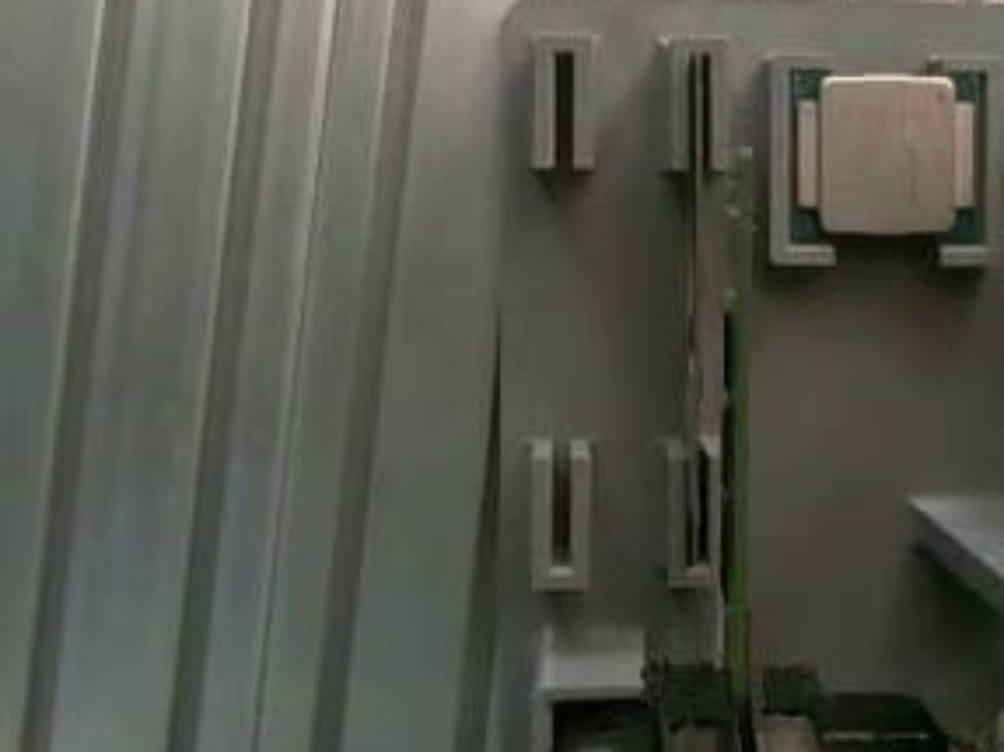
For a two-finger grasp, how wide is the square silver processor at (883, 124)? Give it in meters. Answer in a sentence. The square silver processor at (883, 124) is roughly 0.039 m across.
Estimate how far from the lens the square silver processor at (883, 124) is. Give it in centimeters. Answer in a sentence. In this image, the depth of the square silver processor at (883, 124) is roughly 37.8 cm.
